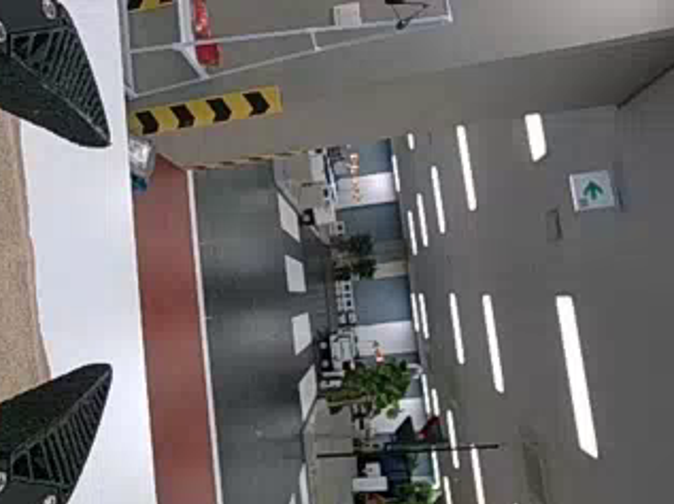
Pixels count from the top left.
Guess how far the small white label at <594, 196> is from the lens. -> About 278.5 centimeters.
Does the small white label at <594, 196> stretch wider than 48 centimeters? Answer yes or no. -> No
